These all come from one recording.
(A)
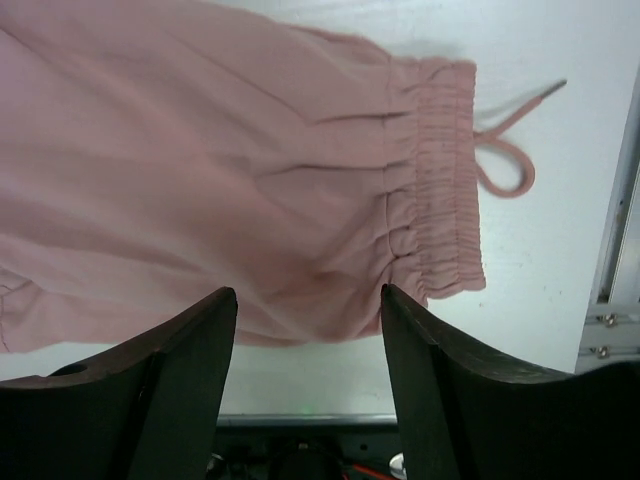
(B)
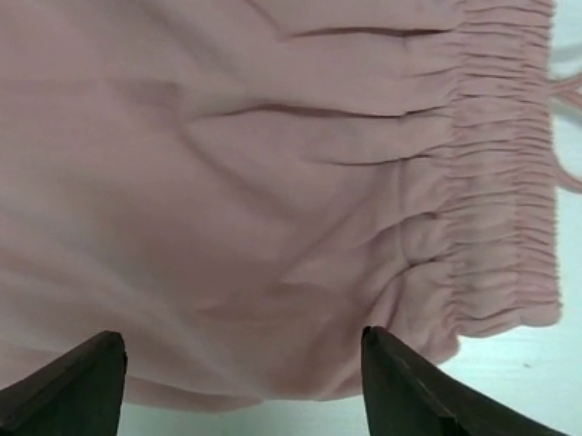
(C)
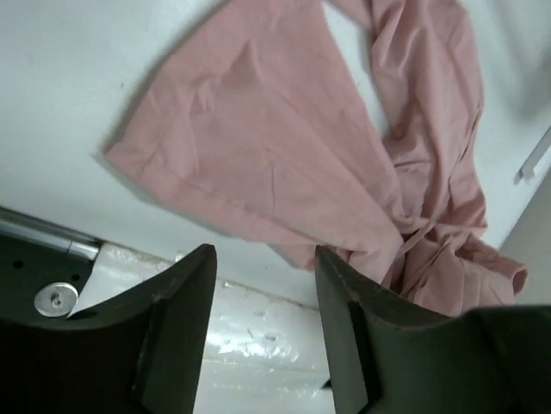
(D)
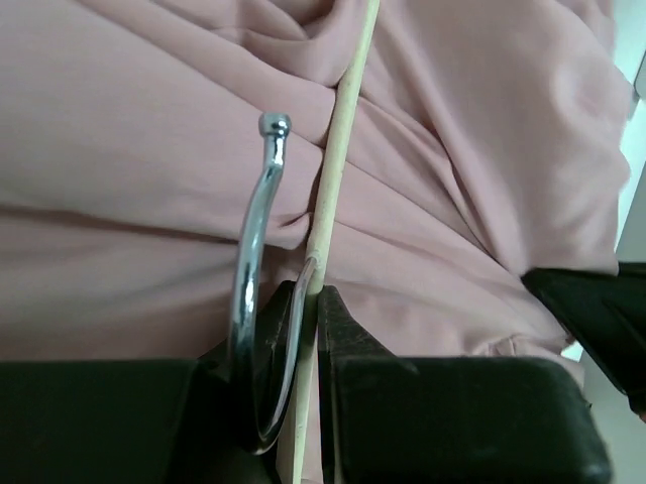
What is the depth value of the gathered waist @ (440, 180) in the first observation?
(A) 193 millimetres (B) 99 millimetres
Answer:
A
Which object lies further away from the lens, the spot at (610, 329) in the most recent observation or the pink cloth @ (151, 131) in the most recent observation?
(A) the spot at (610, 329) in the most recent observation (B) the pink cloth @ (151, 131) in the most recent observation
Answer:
A
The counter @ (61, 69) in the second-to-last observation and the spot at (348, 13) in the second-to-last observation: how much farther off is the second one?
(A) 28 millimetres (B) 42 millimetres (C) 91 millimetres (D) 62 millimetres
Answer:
C
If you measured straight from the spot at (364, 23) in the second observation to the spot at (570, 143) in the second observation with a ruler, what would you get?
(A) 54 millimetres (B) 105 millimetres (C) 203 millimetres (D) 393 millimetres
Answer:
B
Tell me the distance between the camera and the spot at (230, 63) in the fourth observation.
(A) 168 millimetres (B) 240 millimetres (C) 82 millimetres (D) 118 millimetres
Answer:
D
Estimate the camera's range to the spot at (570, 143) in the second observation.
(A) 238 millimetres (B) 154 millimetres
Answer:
A
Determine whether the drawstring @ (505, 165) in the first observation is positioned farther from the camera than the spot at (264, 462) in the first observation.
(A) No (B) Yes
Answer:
A
